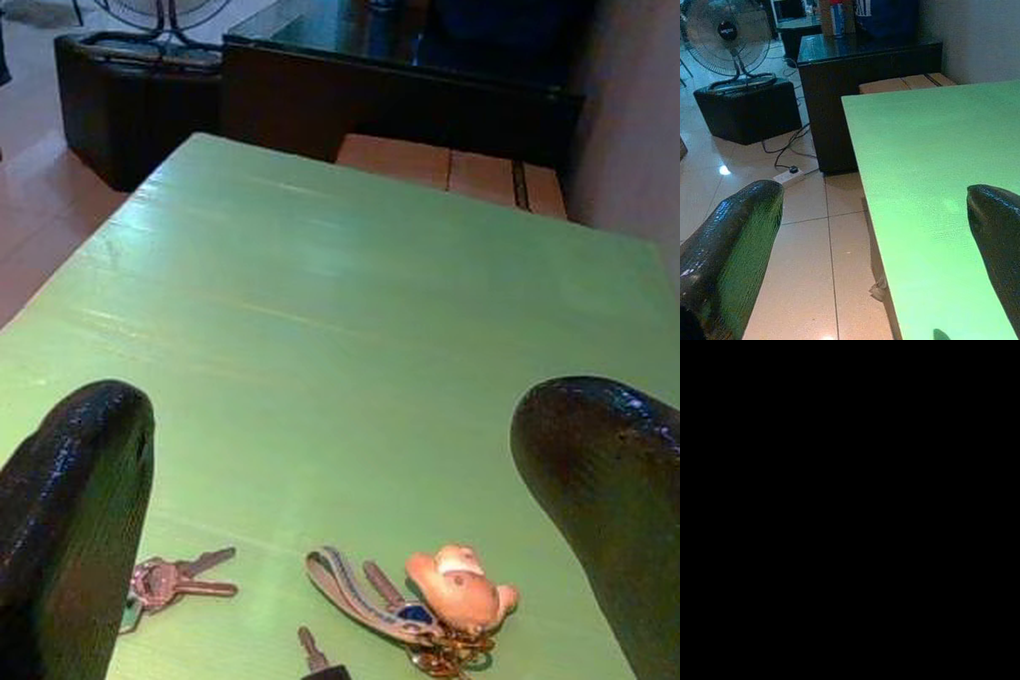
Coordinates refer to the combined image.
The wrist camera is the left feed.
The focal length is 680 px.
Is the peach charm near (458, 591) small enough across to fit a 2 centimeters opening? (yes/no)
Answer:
no
